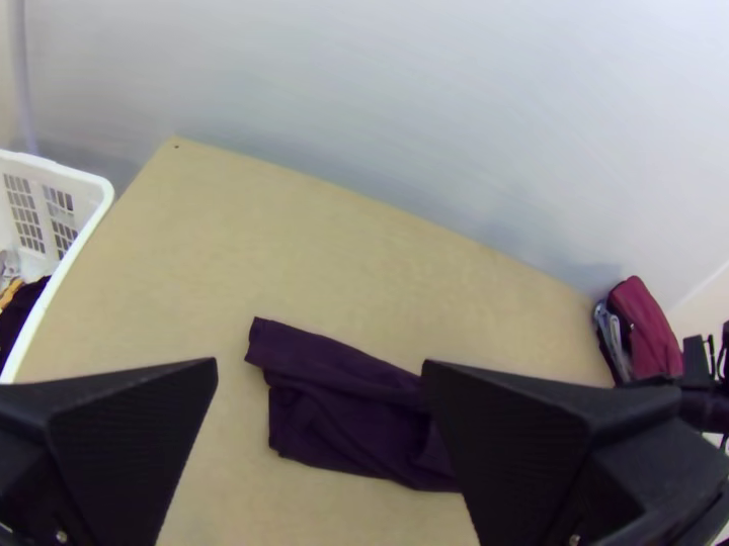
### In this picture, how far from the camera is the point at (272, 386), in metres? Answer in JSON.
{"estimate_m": 0.319}

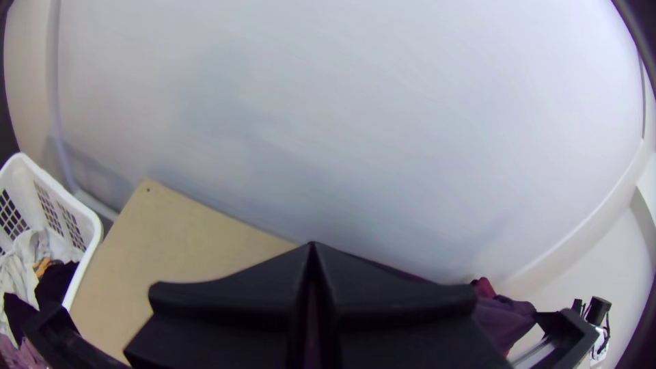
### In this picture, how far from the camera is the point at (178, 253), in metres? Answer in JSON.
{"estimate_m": 0.360}

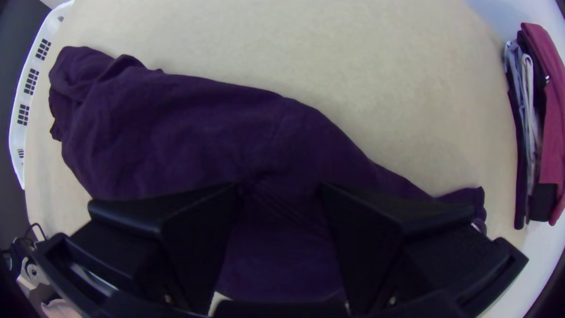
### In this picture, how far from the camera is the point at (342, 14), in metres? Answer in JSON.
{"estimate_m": 0.167}

